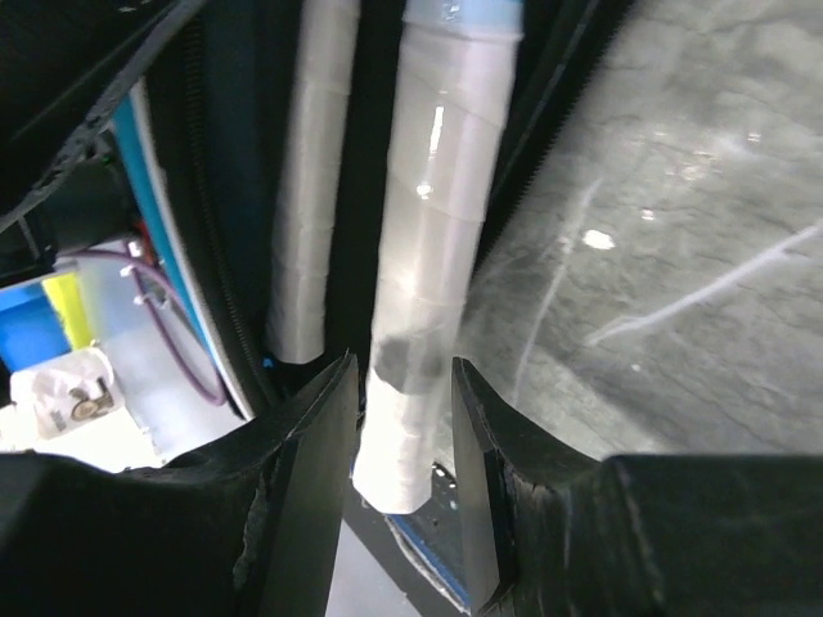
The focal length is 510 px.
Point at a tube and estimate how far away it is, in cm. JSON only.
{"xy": [458, 48], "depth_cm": 10.5}
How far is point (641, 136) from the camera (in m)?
0.121
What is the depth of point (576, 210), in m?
0.140
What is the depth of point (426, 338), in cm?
14.2
